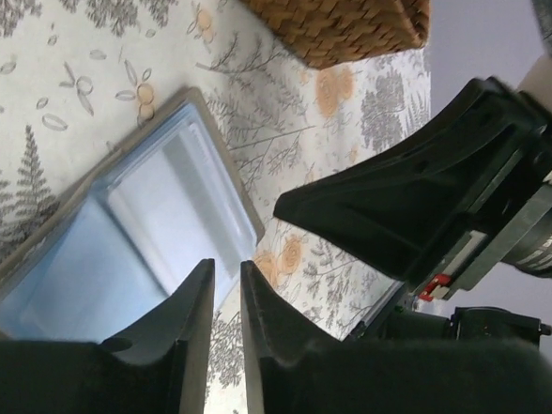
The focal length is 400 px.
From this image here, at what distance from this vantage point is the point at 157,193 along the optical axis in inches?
7.16

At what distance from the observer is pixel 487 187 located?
18.9 centimetres

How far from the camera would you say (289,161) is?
0.30 meters

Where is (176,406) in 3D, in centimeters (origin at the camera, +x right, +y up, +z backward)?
(-1.4, -2.7, -5.3)

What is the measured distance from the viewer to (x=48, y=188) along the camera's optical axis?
145mm

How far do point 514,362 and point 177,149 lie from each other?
6.94 inches

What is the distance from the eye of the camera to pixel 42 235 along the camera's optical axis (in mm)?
143

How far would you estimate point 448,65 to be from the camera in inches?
25.95

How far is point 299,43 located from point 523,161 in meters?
0.15

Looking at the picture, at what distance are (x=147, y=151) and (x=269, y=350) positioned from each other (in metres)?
0.13

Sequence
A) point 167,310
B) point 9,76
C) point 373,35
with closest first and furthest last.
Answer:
point 167,310
point 9,76
point 373,35

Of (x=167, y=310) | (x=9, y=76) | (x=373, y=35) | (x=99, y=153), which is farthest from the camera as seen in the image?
(x=373, y=35)

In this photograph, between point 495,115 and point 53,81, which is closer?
point 53,81

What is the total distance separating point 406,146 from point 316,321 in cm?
18.8

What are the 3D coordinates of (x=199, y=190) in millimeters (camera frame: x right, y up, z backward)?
(-40, 9, -207)

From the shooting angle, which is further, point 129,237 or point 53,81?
point 129,237

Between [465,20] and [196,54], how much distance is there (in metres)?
0.57

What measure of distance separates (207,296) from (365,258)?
137mm

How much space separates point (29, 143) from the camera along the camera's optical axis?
5.44 inches

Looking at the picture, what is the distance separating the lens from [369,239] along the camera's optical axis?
22.5 centimetres

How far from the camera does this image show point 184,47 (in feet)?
0.67

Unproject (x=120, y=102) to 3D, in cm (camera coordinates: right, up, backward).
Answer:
(-6.8, 4.6, -17.1)

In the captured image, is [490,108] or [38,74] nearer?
[38,74]
